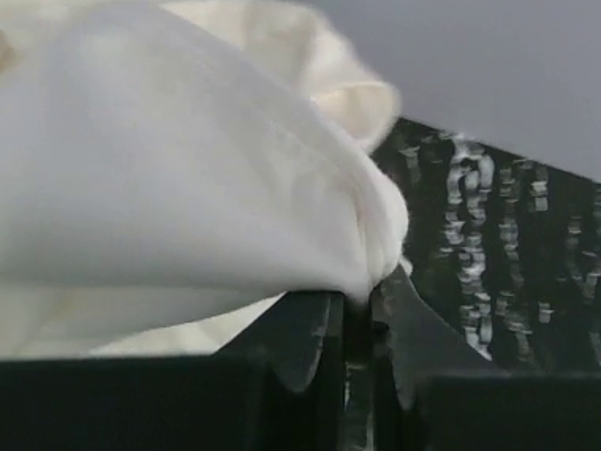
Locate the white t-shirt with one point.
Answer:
(146, 155)

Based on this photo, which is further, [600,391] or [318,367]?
[318,367]

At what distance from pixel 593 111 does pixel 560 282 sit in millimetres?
162

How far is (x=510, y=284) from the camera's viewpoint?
484 mm

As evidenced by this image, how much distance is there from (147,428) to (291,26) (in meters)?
0.234

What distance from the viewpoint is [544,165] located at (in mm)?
526

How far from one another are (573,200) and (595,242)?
0.045 meters

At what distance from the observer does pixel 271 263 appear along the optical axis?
120 millimetres

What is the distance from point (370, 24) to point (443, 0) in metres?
0.048

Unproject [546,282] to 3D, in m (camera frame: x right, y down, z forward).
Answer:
(0.206, 0.048, 0.503)

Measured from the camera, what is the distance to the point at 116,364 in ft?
0.119

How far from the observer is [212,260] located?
127 millimetres

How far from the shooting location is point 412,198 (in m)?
0.453

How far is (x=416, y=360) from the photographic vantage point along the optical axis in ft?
0.260

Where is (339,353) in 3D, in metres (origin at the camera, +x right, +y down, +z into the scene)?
(0.005, 0.017, 0.085)

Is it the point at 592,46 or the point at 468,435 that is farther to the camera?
the point at 592,46

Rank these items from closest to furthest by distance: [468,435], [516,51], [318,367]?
[468,435], [318,367], [516,51]

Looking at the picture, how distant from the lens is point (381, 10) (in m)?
0.324
